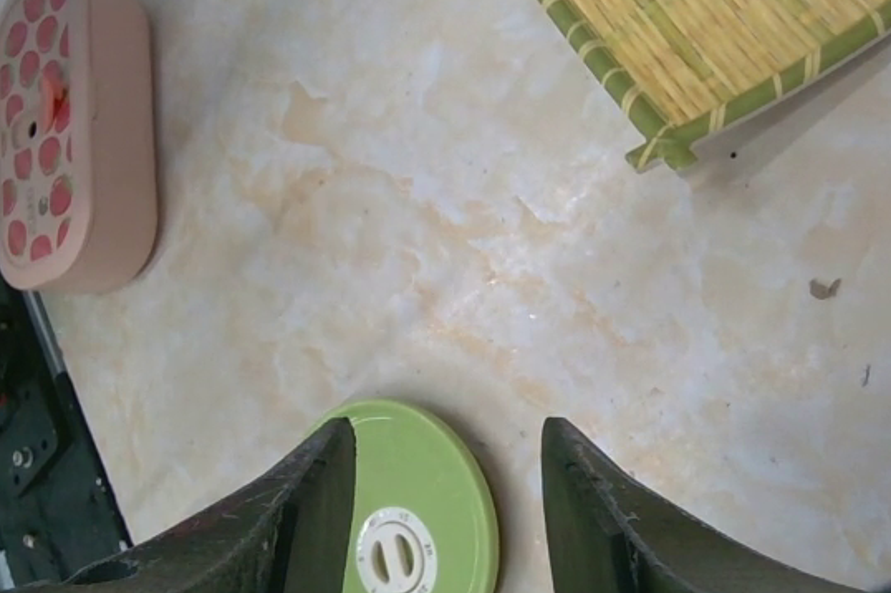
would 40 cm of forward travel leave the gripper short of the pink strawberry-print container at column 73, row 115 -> No
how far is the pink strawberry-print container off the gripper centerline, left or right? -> 20.9 cm to the left
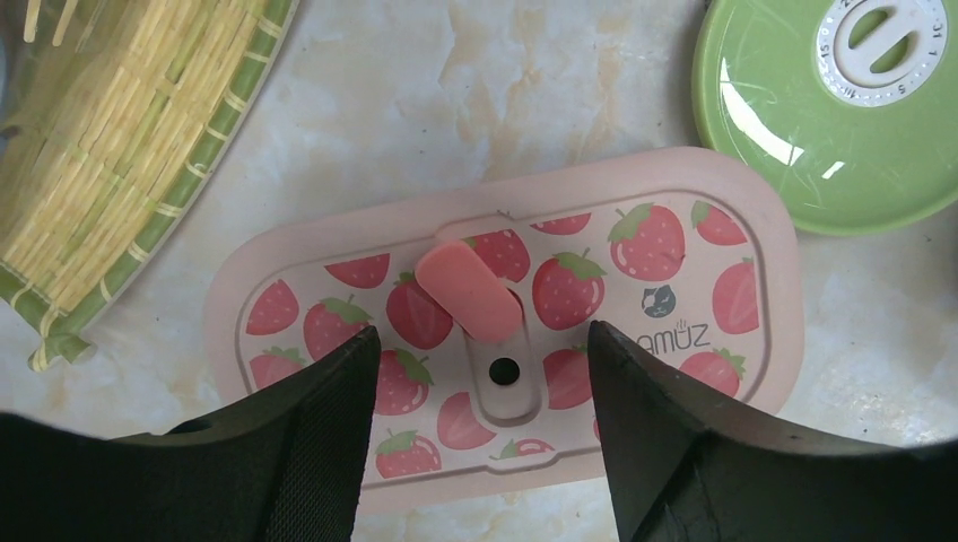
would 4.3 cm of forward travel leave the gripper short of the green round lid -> Yes
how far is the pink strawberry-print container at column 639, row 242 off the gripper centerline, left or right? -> 4.5 cm to the right
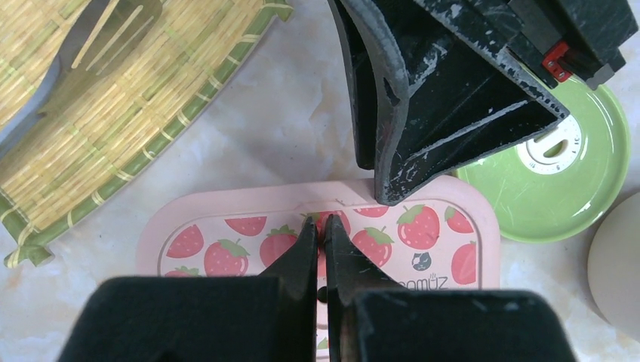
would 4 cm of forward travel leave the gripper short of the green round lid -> Yes
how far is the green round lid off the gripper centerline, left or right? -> 14.8 cm to the right
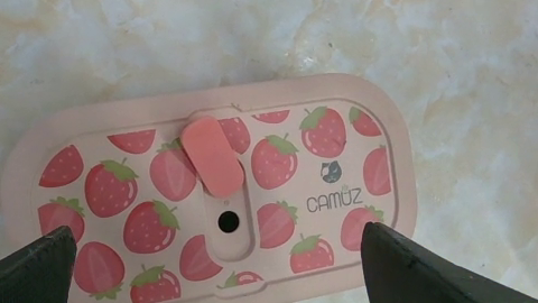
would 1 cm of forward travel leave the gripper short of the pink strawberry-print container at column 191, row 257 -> Yes
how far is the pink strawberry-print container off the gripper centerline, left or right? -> 1.3 cm to the left
